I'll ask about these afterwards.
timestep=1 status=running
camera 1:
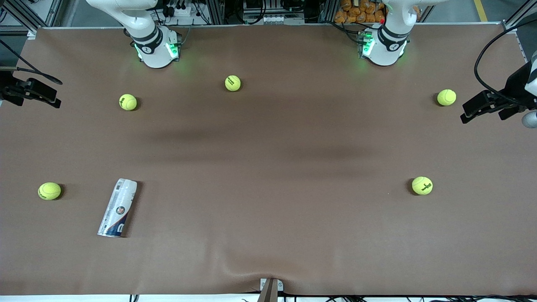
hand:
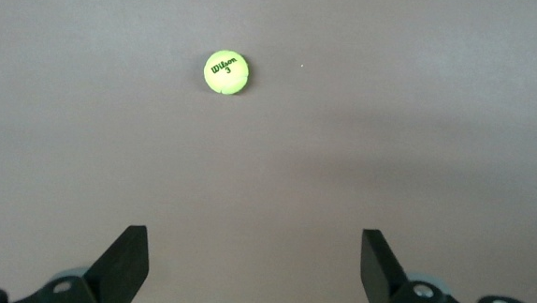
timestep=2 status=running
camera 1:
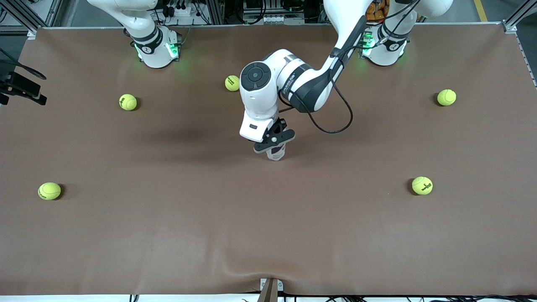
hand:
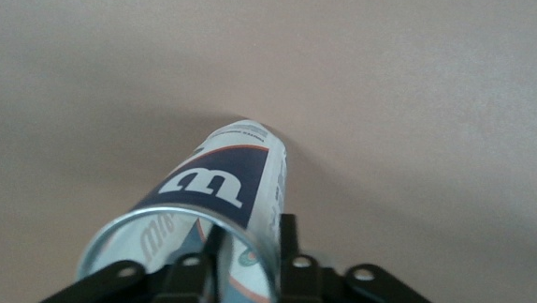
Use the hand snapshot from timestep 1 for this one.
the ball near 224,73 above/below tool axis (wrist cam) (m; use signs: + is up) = 0.087
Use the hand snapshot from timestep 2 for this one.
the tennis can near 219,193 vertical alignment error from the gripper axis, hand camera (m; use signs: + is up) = 0.032
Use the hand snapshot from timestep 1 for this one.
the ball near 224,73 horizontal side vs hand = left
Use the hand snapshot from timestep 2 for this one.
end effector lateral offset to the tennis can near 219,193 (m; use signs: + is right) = -0.013
